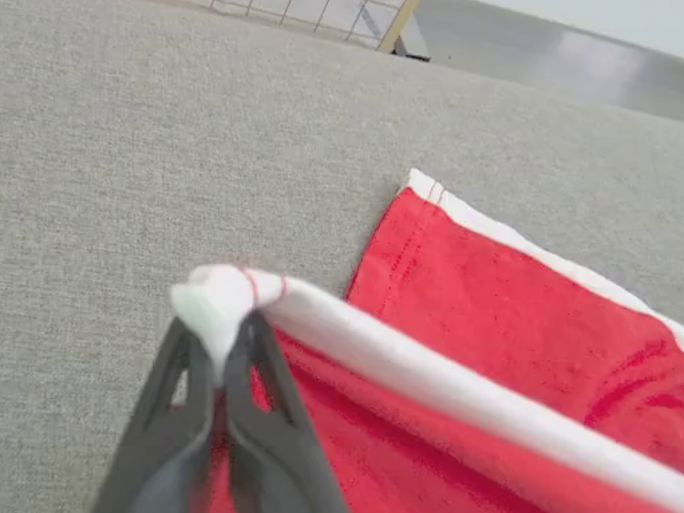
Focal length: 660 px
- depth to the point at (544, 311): 11.3 in
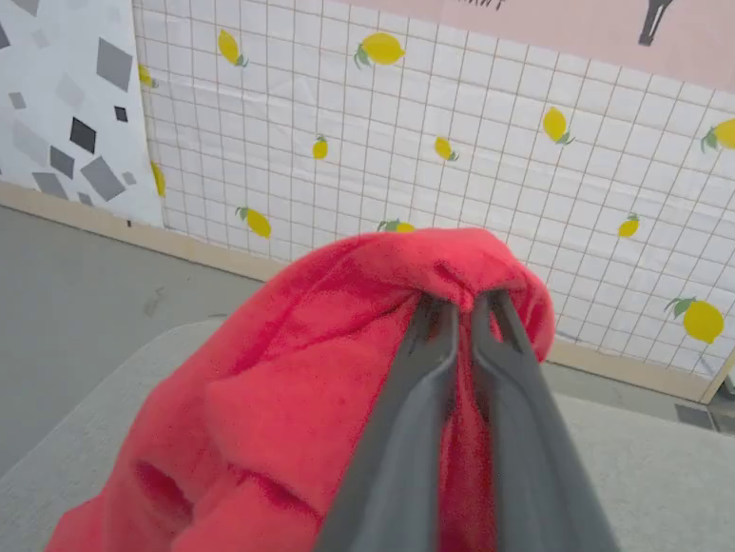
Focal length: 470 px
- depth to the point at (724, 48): 21.7 in
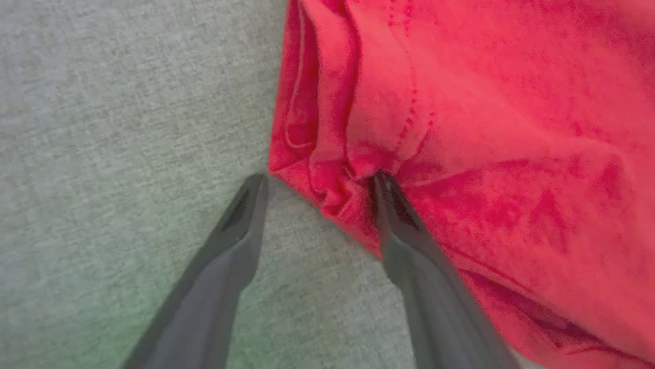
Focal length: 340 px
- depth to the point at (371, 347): 3.9 in
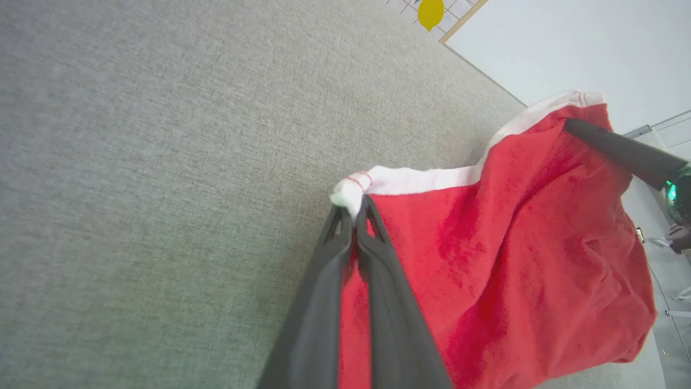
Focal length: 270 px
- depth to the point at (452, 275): 6.5 in
